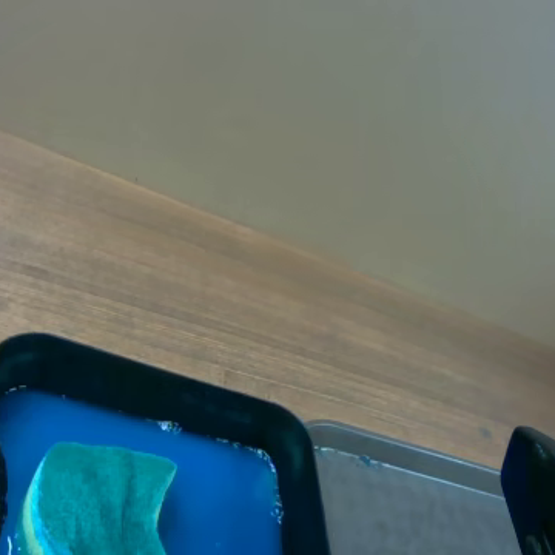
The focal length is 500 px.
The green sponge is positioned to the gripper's left.
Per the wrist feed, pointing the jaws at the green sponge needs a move down.
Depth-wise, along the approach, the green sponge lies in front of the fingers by 9cm.
